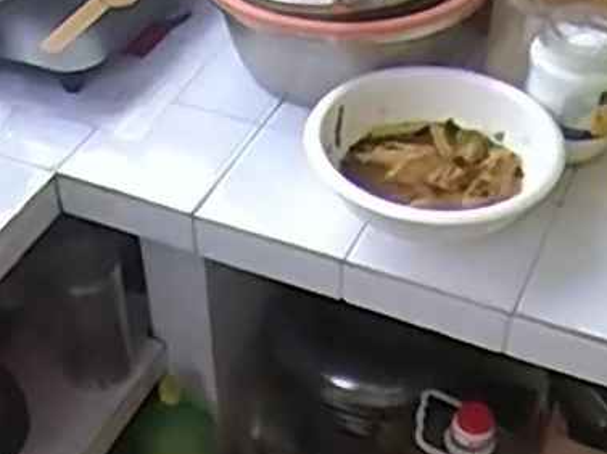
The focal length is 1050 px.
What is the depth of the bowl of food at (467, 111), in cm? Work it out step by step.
Edges: (303, 146), (566, 157)
Physical span: about 23.9 cm
Apparent span = sqrt((566 - 303)^2 + (157 - 146)^2) = 263 px
Distance = focal length * physical span / apparent span = 1050 * 23.9 / 263 = 95.4 cm
